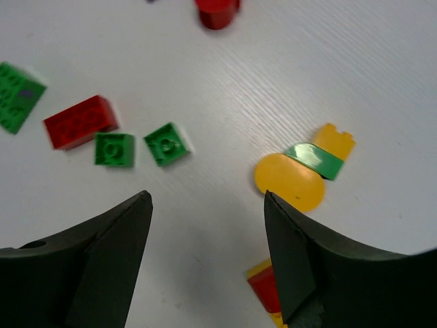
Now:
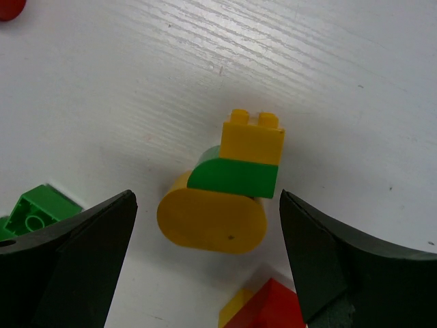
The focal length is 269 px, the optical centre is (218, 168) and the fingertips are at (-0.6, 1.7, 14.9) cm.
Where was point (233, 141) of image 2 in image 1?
[323, 137]
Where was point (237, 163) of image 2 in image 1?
[321, 151]
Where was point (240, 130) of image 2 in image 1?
[328, 132]
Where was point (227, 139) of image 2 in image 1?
[320, 135]
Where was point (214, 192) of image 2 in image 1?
[299, 163]
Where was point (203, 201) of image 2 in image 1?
[290, 166]
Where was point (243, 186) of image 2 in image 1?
[318, 166]
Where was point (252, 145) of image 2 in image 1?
[333, 143]
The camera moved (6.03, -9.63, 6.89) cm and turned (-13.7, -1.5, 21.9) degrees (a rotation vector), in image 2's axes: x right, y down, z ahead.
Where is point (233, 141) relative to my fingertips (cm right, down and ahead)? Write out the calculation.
Same point in image 1: (323, 137)
Lens distortion: small
Corrected for the turn = (323, 137) rotated by (13.7, 1.5, -21.9) degrees = (306, 27)
Disparity in y = 27 - 141 = -114 px
Pixels from centre = 27 - 168 = -141 px
Depth = (focal length × move down - pixels from centre × move ahead) / disparity = (269 × (-9.63) - (-141) × 6.89) / (-114) = (-2590.47 - (-971.49)) / (-114) = -1618.98 / (-114) = 14.2 cm
Right of the camera = (x - centre x) × depth / focal length = (233 - 218) × 14.2 / 269 = 0.8 cm
Down from the camera = (y - centre y) × depth / focal length = (141 - 168) × 14.2 / 269 = -1.4 cm
From the fingertips = (right, down, depth) - fingertips = (0.8, -1.4, 14.2) - (-0.6, 1.7, 14.9) = (1.4, -3.1, -0.7) cm
Is that point where the fingertips would close? no
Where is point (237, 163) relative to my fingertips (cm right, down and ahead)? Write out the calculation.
Same point in image 1: (321, 151)
Lens distortion: small
Corrected for the turn = (321, 151) rotated by (13.7, 1.5, -21.9) degrees = (308, 43)
Disparity in y = 43 - 163 = -120 px
Pixels from centre = 43 - 168 = -125 px
Depth = (focal length × move down - pixels from centre × move ahead) / disparity = (269 × (-9.63) - (-125) × 6.89) / (-120) = (-2590.47 - (-861.25)) / (-120) = -1729.22 / (-120) = 14.4 cm
Right of the camera = (x - centre x) × depth / focal length = (237 - 218) × 14.4 / 269 = 1.0 cm
Down from the camera = (y - centre y) × depth / focal length = (163 - 168) × 14.4 / 269 = -0.3 cm
From the fingertips = (right, down, depth) - fingertips = (1.0, -0.3, 14.4) - (-0.6, 1.7, 14.9) = (1.6, -2.0, -0.5) cm
Is that point where the fingertips would close? maybe
